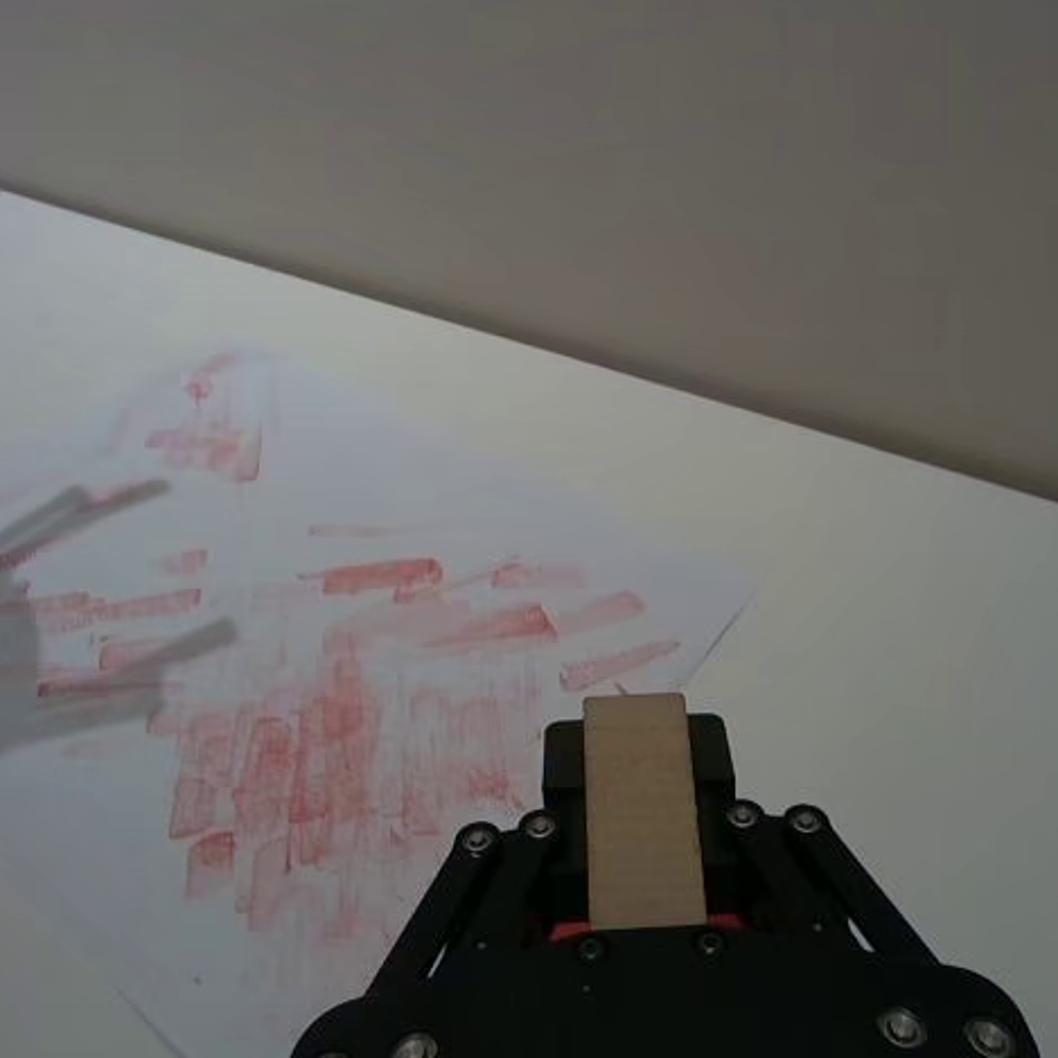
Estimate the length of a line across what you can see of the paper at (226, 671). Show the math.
Physical size ~ 20.0 cm
Edges: (19, 871), (457, 451)
Size in the image = sqrt((457 - 19)**2 + (871 - 451)**2) = 607 px
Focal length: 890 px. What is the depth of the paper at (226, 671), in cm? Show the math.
Depth = focal length * physical size / size in the image = 890 * 20.0 / 607 = 29.3 cm
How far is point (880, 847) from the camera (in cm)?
24.6
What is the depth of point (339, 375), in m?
0.40
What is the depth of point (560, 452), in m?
0.36
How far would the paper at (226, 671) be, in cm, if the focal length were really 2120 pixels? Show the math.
Depth = focal length * physical size / size in the image = 2120 * 20.0 / 607 = 69.9 cm
